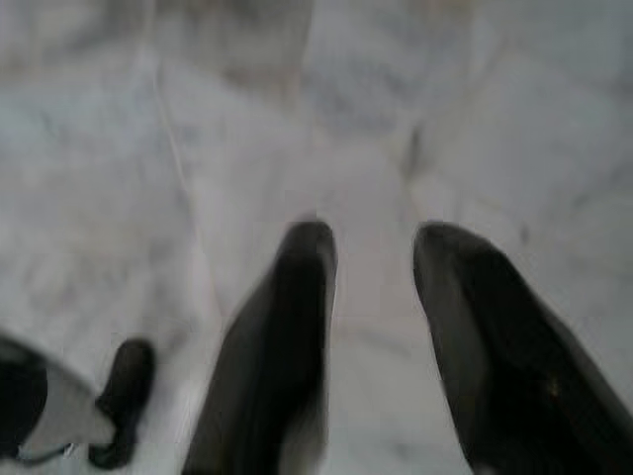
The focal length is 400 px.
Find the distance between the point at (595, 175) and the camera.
33 inches
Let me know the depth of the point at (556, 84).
34 inches
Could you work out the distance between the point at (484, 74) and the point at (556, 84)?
6 inches
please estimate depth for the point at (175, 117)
32 inches
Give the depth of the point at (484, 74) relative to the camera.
34 inches
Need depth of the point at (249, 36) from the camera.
34 inches
